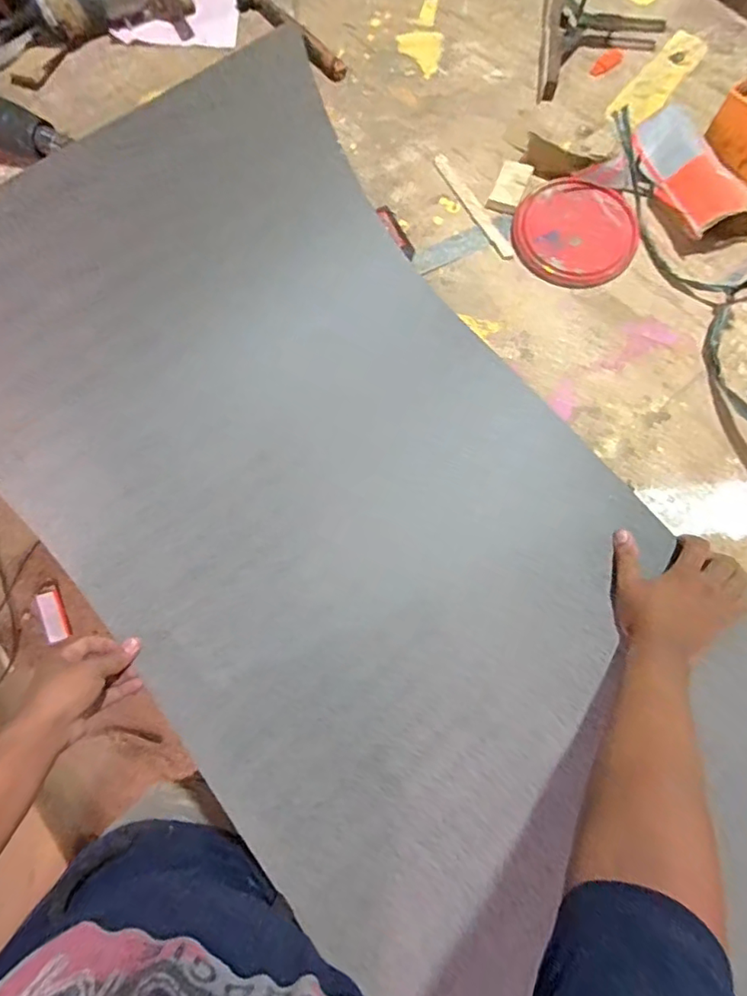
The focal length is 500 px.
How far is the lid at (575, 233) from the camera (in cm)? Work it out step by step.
Endpoints: (511, 235), (639, 235)
True size ≈ 18.7 cm
Apparent size = 639 - 511 = 128 px
Depth = focal length * true size / apparent size = 500 * 18.7 / 128 = 73.0 cm
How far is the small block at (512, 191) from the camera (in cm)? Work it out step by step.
Endpoints: (522, 162), (500, 213)
True size ≈ 8.2 cm
Apparent size = sqrt((522 - 500)^2 + (213 - 162)^2) = 56 px
Depth = focal length * true size / apparent size = 500 * 8.2 / 56 = 73.2 cm
